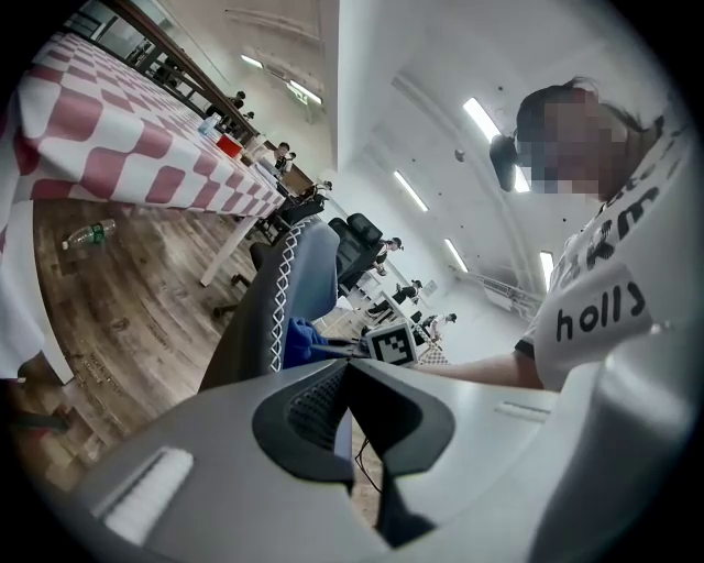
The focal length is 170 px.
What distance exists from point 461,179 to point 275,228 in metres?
3.643

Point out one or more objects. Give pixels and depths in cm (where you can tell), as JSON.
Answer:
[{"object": "cloth", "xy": [299, 337], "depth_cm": 26.2}, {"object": "bottle", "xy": [88, 233]}]

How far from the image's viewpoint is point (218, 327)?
0.801 meters

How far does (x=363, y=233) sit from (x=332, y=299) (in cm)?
105.3

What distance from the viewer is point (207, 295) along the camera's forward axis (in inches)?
34.34

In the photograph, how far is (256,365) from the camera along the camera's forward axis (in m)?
0.095

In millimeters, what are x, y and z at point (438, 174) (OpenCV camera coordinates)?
(2058, -2382, 3108)

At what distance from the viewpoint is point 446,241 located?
404.1cm

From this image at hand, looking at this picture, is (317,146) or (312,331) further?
(317,146)

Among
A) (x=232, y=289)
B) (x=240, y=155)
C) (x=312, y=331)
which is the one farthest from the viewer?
(x=232, y=289)

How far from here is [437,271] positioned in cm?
546.7

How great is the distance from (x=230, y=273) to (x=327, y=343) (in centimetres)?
129.4

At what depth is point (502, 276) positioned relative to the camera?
370.3cm

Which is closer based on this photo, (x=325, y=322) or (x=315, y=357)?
(x=315, y=357)

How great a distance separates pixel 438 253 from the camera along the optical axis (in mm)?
5282

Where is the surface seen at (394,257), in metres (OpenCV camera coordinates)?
(1.525, -0.701, 5.235)

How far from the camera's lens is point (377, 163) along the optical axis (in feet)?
14.480

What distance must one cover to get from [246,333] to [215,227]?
76.32 inches
